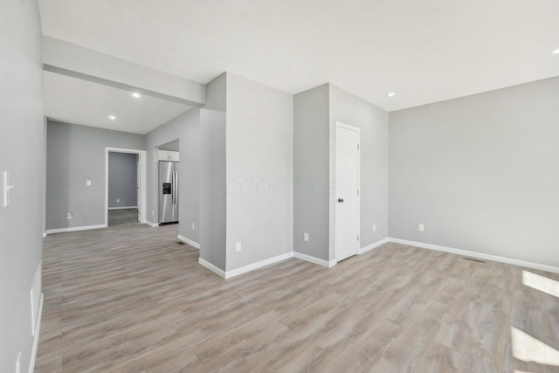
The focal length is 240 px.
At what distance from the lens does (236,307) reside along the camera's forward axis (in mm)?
2361

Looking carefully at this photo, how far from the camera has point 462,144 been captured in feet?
13.0

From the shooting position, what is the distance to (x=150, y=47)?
8.11ft

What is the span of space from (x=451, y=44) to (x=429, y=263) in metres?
2.92

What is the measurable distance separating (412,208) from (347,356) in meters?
3.57

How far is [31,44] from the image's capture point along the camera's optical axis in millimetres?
1584

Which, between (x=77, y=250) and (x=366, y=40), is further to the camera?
(x=77, y=250)

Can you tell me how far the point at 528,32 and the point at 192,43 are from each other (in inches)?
129

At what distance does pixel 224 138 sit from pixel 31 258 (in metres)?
2.08

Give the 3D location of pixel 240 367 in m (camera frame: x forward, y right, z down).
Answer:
(1.62, -0.27, 1.24)

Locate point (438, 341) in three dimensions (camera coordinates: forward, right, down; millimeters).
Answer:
(1870, 1268, 1230)

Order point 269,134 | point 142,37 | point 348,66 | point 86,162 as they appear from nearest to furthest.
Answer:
point 142,37
point 348,66
point 269,134
point 86,162

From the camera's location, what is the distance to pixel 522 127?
3453mm

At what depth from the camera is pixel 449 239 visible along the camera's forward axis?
4.10 metres

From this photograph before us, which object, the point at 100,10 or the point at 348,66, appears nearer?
the point at 100,10

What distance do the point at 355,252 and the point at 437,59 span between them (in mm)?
2901

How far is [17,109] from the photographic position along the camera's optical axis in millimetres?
1235

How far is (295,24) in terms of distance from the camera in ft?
6.95

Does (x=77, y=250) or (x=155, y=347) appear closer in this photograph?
(x=155, y=347)

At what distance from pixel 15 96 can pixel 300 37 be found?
7.10 ft

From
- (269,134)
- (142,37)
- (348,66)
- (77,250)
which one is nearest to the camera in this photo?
(142,37)

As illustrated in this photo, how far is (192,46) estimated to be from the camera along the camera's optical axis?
8.11ft

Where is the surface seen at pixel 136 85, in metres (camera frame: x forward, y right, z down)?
(2.78, -1.69, -1.20)
